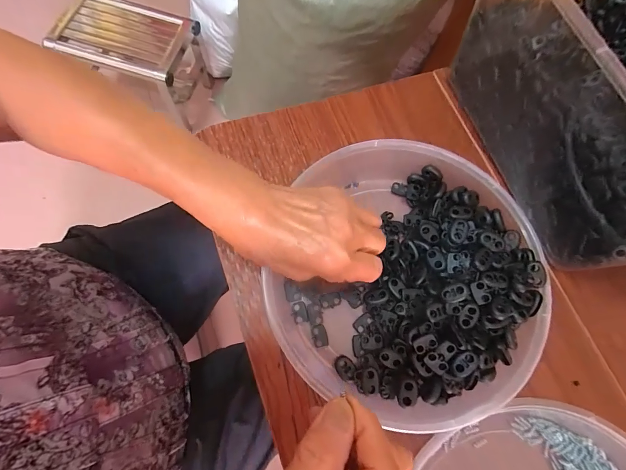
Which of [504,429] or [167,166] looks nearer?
[167,166]

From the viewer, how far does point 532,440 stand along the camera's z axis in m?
0.26

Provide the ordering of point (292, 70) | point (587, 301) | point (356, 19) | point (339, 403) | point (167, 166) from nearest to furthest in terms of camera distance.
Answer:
point (339, 403), point (167, 166), point (587, 301), point (356, 19), point (292, 70)

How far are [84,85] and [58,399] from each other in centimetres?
20.7

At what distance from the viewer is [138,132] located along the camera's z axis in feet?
0.71

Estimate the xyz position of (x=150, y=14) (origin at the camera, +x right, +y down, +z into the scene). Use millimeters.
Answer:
(-390, -527, 785)

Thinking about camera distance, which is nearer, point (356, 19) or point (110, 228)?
point (110, 228)

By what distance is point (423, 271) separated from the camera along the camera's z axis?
28.0 centimetres

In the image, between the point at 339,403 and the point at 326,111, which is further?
the point at 326,111

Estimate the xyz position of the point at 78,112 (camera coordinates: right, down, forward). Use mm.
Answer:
(-157, -82, 220)

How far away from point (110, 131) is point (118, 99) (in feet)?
0.08

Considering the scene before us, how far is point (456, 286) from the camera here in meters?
0.26

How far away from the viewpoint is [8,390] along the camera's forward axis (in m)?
0.19

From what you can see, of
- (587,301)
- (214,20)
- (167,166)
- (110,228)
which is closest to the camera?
(167,166)

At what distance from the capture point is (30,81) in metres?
0.21

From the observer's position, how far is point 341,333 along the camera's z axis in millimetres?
277

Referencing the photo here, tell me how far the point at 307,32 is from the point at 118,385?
531 millimetres

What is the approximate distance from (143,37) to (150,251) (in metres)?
0.65

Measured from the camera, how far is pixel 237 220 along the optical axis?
216 mm

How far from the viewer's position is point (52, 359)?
0.21 meters

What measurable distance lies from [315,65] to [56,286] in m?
0.49

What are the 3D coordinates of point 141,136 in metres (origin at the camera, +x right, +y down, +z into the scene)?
(-0.113, -0.065, 0.216)

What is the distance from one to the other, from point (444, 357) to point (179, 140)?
0.25 meters
